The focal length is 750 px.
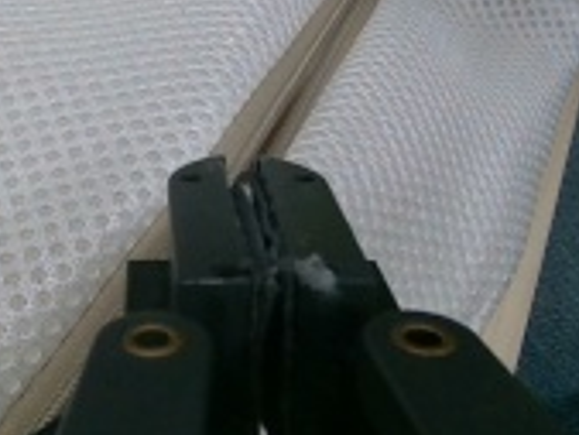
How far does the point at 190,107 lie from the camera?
0.601ft

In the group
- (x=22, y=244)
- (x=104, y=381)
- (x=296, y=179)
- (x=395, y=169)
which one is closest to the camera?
(x=104, y=381)

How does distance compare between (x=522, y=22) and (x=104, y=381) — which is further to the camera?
(x=522, y=22)

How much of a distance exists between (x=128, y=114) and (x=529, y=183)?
0.355 feet

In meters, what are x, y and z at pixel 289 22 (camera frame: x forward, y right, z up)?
(0.205, 0.000, 0.054)

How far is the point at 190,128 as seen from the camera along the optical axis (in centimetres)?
18.0

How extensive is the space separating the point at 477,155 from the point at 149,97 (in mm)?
88

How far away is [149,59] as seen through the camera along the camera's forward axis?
0.606 ft

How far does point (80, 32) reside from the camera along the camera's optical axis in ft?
0.596

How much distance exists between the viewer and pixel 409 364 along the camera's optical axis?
0.070 meters

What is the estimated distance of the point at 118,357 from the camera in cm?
6.8

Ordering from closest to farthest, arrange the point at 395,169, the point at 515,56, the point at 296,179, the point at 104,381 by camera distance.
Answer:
the point at 104,381
the point at 296,179
the point at 395,169
the point at 515,56

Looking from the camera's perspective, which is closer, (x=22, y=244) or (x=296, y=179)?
(x=296, y=179)

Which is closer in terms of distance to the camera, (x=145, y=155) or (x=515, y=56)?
(x=145, y=155)

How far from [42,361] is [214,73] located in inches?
3.31

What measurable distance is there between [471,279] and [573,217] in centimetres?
14.2

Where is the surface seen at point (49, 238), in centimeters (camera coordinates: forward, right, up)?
(15.9, -5.3, -0.5)

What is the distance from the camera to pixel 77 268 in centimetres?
15.8

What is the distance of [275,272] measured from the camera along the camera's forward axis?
0.082 metres

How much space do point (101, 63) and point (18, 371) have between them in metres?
0.078

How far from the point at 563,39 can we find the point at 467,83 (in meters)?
0.041

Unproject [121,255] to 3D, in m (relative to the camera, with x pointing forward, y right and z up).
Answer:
(0.160, -0.037, -0.008)

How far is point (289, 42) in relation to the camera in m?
0.202
